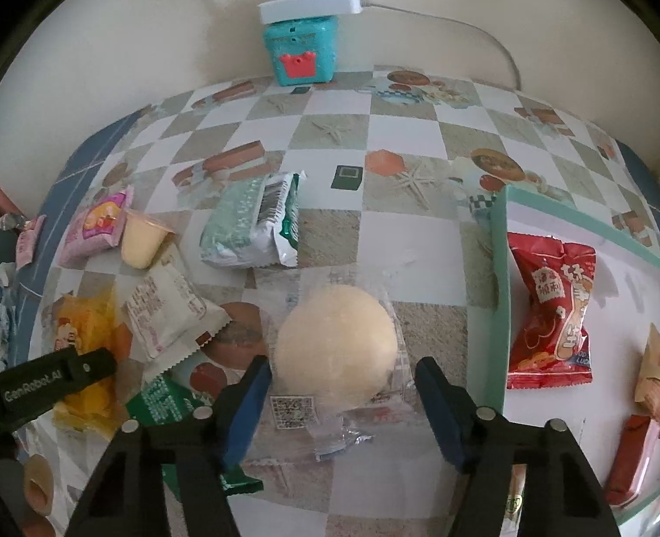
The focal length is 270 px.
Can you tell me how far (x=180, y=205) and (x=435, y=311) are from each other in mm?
207

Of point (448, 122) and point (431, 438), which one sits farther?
point (448, 122)

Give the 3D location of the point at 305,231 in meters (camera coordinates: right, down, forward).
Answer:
(-0.016, -0.023, 0.168)

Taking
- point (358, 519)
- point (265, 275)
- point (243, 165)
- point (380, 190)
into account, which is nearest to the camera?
point (358, 519)

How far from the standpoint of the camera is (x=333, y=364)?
9.6cm

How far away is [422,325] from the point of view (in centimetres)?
13.5

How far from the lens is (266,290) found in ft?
0.500

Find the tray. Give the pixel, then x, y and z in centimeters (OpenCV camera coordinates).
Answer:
[500,260], at (9.3, -0.6, 12.6)

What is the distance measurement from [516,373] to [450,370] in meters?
0.037

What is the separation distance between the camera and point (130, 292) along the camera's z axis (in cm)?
16.4

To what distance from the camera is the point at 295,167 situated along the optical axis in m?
0.197

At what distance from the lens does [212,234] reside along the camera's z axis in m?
0.140

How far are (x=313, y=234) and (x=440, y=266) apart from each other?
80 mm

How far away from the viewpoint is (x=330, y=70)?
257 millimetres

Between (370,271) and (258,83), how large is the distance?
31.3cm

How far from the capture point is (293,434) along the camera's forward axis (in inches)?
4.56

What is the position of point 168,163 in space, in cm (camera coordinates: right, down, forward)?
(-16.9, -11.3, 22.8)

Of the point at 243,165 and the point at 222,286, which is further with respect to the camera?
the point at 243,165
